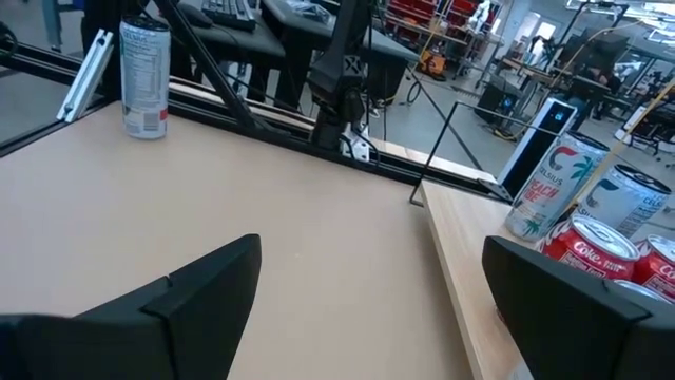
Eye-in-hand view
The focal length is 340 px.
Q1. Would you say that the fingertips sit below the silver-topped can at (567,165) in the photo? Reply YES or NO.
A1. YES

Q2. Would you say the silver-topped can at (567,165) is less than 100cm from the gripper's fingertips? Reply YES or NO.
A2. YES

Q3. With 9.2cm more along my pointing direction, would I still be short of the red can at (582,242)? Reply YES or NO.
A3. YES

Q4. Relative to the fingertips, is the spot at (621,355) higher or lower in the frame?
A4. Lower

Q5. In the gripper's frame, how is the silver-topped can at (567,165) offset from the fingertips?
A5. Right by 27.6cm; down by 6.4cm; forward by 32.1cm

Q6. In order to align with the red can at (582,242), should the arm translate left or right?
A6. Right

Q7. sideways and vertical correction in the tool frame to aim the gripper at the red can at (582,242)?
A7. Right by 18.4cm; down by 7.9cm

